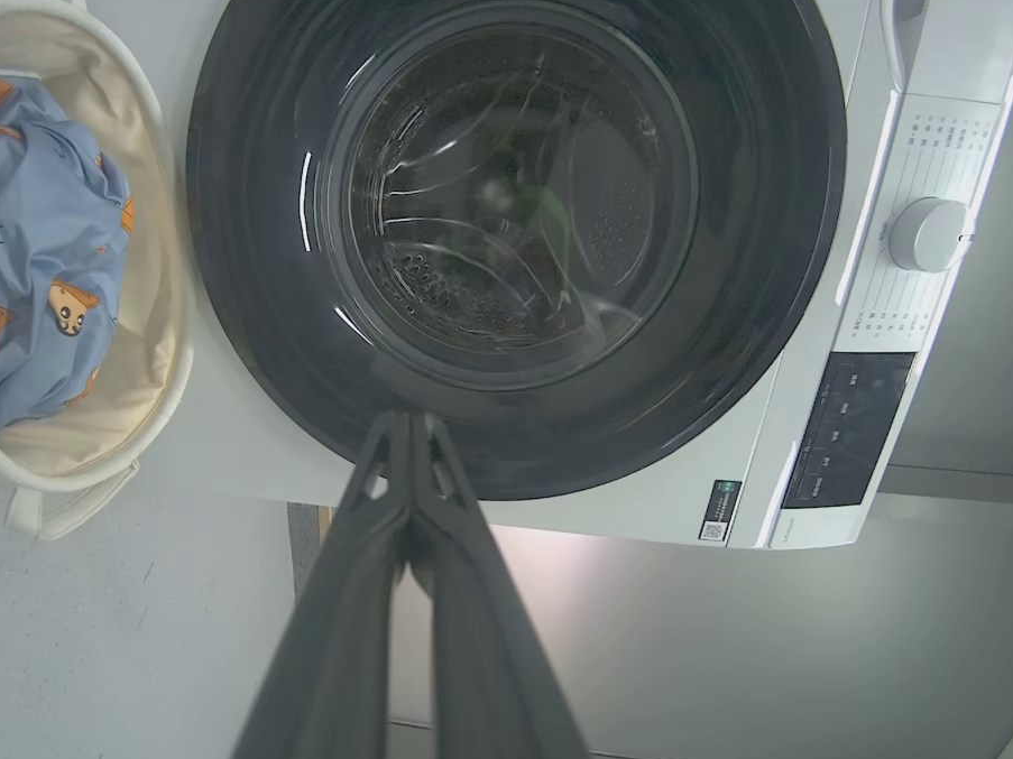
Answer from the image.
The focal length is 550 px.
the white dial at <927, 233> width across	0.055 meters
distance camera to the white dial at <927, 233>	0.417 meters
the white dial at <927, 233>–the perforated steel drum at <494, 267> distance	0.337 meters
